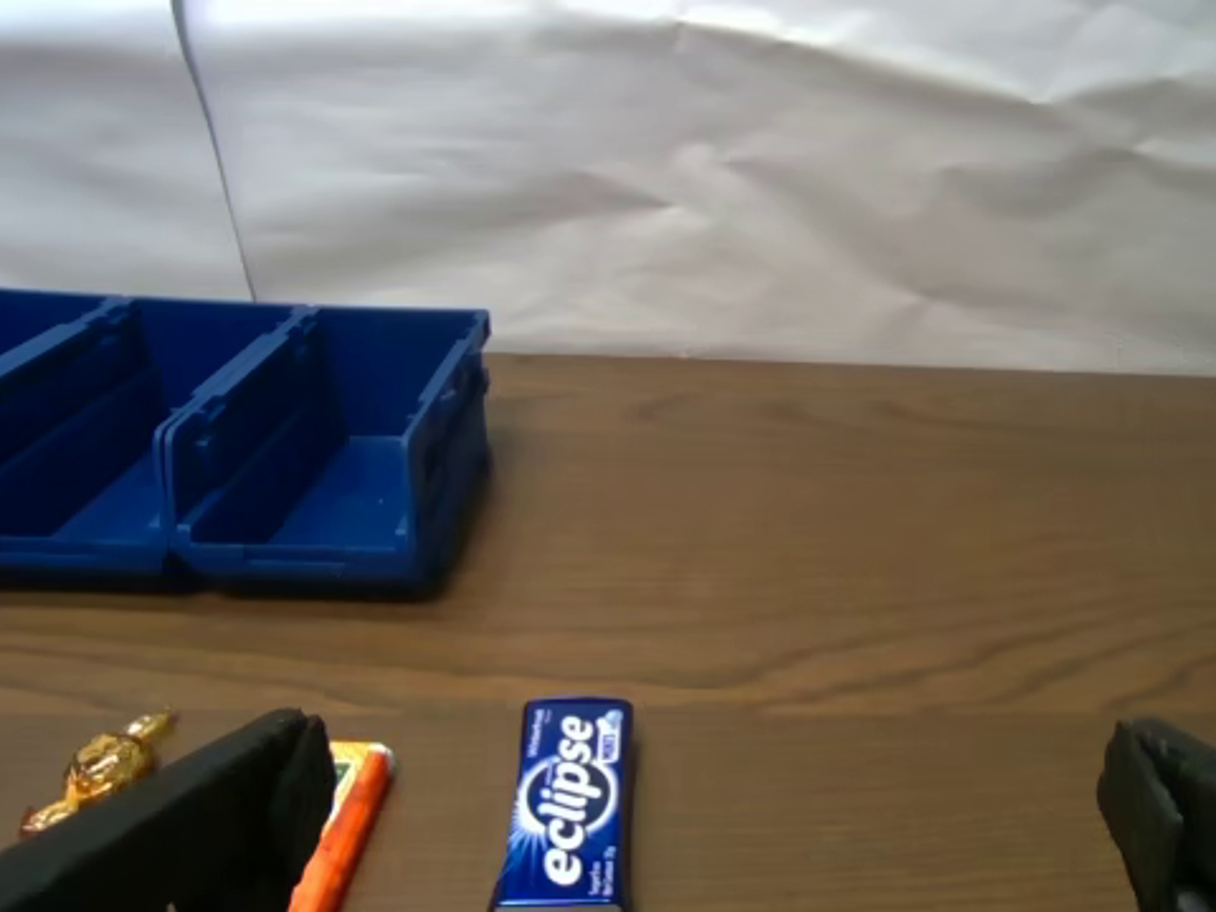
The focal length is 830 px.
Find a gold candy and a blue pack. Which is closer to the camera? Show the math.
Gold candy: at (112, 761), depth ≈ 27.3 cm
Blue pack: at (563, 872), depth ≈ 24.1 cm
Depths: 24.1 < 27.3
Closer to the camera: blue pack
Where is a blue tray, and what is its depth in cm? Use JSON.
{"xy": [241, 442], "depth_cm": 37.6}
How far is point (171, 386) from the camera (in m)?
0.471
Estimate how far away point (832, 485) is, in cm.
48.4
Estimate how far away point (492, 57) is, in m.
0.498
